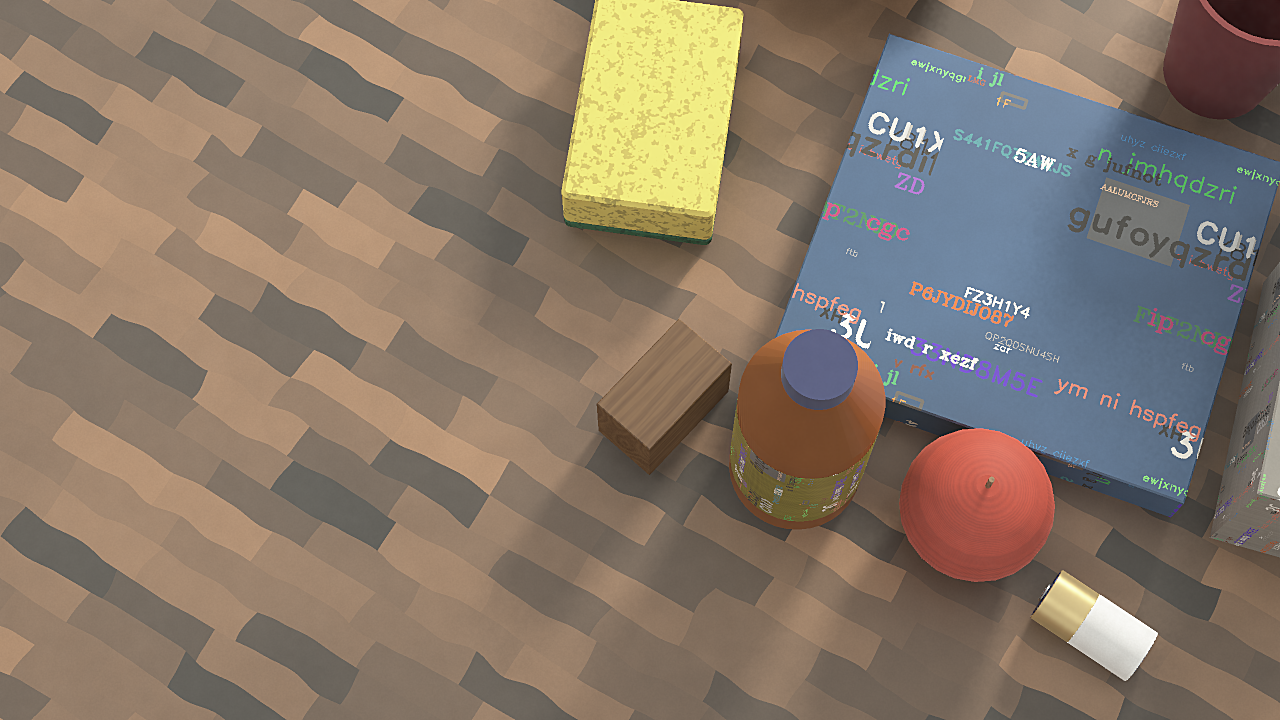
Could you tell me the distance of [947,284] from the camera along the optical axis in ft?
3.086

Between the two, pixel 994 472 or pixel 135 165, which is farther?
pixel 135 165

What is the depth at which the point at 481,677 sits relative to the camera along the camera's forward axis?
90.6 cm

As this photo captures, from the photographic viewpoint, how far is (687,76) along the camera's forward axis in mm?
964

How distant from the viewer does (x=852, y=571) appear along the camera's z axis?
3.024ft

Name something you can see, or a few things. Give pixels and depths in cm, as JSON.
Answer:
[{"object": "battery", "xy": [1094, 625], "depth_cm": 88.8}, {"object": "sponge", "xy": [652, 119], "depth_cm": 95.6}]

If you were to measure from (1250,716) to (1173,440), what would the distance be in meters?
0.127

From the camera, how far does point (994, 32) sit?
3.324 feet

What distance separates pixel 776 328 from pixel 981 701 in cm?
19.8

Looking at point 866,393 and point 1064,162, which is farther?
point 1064,162

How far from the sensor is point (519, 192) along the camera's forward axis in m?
0.985

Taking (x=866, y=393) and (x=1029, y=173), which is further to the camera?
(x=1029, y=173)

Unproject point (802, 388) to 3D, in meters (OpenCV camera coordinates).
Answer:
(0.064, 0.011, 0.800)

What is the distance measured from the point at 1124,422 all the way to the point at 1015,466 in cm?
7.4

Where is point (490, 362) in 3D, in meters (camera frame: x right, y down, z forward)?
(-0.071, 0.001, 0.956)

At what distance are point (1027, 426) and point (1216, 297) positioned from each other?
0.365ft

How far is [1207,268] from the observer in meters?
0.943

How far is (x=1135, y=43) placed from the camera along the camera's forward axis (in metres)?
1.011
